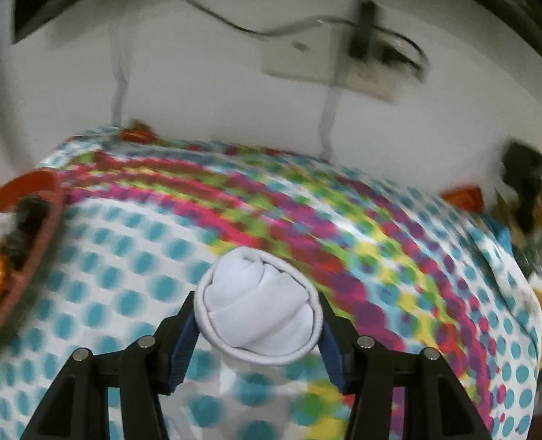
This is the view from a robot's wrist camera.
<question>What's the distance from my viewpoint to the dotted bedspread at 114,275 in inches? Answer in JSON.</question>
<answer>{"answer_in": 6.8}</answer>
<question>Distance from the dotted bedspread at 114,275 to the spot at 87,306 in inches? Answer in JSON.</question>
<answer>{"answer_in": 1.6}</answer>
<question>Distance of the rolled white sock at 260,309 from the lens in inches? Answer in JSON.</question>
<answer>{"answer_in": 3.3}</answer>
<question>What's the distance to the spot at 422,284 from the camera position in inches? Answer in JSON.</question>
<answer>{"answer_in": 7.5}</answer>
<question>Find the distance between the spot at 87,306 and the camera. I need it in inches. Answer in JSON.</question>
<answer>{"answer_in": 5.7}</answer>
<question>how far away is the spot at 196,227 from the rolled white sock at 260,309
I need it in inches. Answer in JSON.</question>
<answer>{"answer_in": 6.1}</answer>
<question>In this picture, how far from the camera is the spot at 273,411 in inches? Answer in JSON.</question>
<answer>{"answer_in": 4.5}</answer>
